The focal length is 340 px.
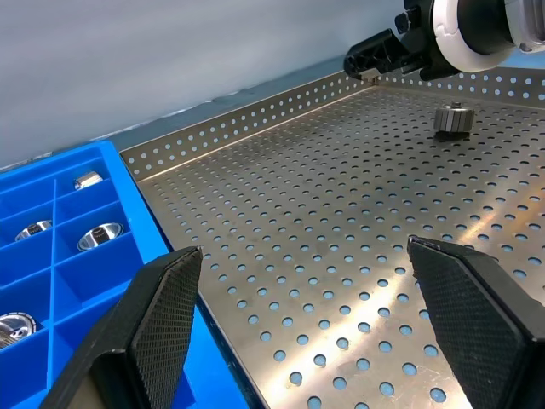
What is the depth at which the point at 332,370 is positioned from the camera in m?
0.184

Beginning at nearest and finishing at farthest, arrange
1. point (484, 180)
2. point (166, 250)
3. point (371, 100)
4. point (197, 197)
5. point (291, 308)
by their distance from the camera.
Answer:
1. point (166, 250)
2. point (291, 308)
3. point (484, 180)
4. point (197, 197)
5. point (371, 100)

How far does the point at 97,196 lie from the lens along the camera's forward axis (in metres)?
0.302

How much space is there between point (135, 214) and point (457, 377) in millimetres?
194

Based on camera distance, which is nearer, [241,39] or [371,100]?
[371,100]

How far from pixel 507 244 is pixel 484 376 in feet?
0.674

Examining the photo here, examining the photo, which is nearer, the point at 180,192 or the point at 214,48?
the point at 180,192

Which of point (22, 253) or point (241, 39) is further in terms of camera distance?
point (241, 39)

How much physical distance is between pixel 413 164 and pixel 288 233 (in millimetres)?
151

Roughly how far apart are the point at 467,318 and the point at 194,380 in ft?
0.291

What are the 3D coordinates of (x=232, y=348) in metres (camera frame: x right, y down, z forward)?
(-0.025, 0.086, 0.204)

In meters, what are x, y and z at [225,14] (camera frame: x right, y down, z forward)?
(-0.085, -0.342, 0.592)

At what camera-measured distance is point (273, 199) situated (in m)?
0.333

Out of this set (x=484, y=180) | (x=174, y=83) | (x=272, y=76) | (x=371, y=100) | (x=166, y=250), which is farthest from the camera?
(x=272, y=76)

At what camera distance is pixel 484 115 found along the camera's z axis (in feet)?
1.290

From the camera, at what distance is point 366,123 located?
43.8cm

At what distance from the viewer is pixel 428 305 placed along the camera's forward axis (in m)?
0.095

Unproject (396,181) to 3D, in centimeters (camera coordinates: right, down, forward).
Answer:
(11.7, -2.5, 31.9)

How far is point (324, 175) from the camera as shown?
351mm

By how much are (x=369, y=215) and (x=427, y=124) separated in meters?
0.189

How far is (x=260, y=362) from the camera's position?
0.638 feet

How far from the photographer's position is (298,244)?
0.274 meters

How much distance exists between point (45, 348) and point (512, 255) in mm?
287
